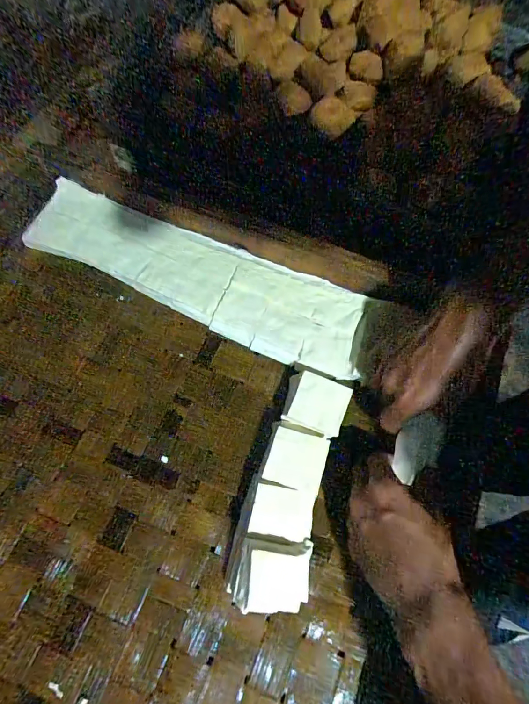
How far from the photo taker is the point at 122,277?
44.2 centimetres

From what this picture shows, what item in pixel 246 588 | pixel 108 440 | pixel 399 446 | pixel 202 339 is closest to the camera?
pixel 246 588

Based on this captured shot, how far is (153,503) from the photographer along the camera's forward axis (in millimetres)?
363

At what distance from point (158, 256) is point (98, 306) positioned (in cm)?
9.3

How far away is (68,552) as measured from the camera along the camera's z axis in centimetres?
35.0

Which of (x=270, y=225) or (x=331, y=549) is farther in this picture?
(x=270, y=225)

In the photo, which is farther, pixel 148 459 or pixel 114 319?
pixel 114 319

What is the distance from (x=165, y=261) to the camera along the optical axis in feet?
1.47

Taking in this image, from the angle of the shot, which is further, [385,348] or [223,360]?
[223,360]

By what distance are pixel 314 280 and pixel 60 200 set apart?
34.8cm

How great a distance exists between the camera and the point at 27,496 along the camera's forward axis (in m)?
0.37

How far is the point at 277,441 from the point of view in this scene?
35.0 centimetres

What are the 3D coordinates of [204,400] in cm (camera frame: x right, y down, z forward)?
(-6.5, 5.3, 40.2)

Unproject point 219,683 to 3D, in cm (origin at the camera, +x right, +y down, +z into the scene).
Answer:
(-3.8, 28.4, 31.8)

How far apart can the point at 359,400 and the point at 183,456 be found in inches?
7.60

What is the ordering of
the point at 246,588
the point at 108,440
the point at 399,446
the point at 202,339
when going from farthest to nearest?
1. the point at 202,339
2. the point at 108,440
3. the point at 399,446
4. the point at 246,588

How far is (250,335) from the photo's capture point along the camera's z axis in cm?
41.6

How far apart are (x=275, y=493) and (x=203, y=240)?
30.5cm

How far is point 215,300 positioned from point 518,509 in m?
0.35

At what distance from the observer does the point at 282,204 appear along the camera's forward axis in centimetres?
38.8

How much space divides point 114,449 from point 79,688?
0.20 m

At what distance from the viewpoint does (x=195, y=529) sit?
35.7cm

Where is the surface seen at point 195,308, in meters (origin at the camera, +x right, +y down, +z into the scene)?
(-0.079, -0.050, 0.427)
